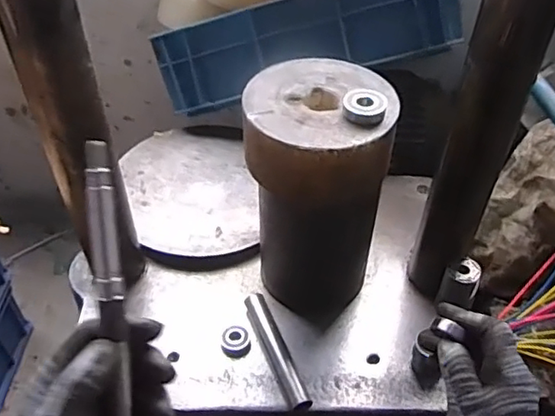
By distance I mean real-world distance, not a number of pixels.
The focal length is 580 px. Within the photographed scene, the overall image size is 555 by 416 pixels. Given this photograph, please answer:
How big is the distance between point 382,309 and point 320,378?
12.6 cm

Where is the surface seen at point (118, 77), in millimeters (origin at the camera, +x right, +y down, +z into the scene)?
(-328, -268, 1240)

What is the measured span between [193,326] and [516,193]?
513 millimetres

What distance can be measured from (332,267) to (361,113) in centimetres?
19.4

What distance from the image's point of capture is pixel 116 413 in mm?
372

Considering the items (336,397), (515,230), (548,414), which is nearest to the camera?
(336,397)

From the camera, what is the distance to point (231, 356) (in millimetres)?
640

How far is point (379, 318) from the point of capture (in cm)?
68.2

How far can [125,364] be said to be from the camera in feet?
1.229

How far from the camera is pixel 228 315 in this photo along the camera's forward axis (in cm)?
68.0

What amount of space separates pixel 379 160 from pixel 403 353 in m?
0.239

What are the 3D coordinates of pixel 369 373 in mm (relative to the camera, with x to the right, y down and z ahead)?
(104, 186, 629)

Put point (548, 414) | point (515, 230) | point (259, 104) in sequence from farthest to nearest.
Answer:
point (515, 230) > point (548, 414) > point (259, 104)

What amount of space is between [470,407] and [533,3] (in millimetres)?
326

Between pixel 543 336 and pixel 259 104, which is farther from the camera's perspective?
pixel 543 336

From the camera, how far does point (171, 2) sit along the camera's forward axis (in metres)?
0.977

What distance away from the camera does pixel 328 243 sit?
0.631 metres

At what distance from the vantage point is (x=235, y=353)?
2.104 feet

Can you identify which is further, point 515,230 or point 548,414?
point 515,230

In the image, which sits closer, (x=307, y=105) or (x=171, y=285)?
(x=307, y=105)

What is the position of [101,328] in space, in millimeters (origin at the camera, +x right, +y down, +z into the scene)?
(-112, 78, 370)

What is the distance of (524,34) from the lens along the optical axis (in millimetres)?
480

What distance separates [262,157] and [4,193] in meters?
1.064
